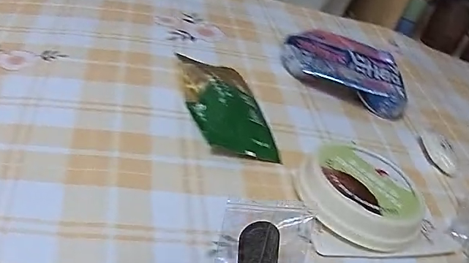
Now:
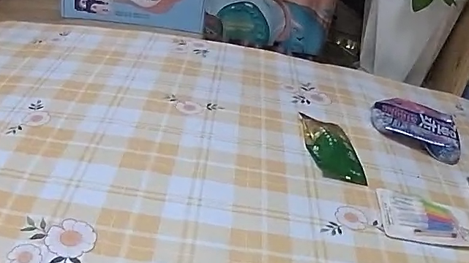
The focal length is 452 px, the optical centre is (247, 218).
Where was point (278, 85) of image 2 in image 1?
[151, 18]
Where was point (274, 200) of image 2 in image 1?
[129, 205]
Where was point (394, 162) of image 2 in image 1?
[317, 121]
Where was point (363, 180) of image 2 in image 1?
[273, 155]
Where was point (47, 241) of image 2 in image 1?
out of view
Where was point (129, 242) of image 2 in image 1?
out of view
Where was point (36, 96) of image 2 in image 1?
out of view
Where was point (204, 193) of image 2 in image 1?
[14, 206]
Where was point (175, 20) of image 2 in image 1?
out of view
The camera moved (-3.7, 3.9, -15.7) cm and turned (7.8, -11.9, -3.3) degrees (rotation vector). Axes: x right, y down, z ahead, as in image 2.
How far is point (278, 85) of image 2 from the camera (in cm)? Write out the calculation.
Match in image 1: (151, 18)
Lens distortion: too large to triangulate
Estimated depth ≈ 57.6 cm
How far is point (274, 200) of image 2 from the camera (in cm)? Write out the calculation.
Match in image 1: (129, 205)
Lens distortion: small
With the camera's turn undone = (129, 205) rotated by (-7.8, 11.9, 3.3) degrees = (224, 262)
Parallax in y = 262 − 200 = 62 px
Pixels from centre = 262 − 218 = 44 px
Depth = (focal length × move down − pixels from centre × move ahead) ÷ parallax = (452 × 3.9 − 44 × (-15.7)) ÷ 62 = (1762.8 − (-690.8)) ÷ 62 = 2453.6 ÷ 62 = 39.6 cm
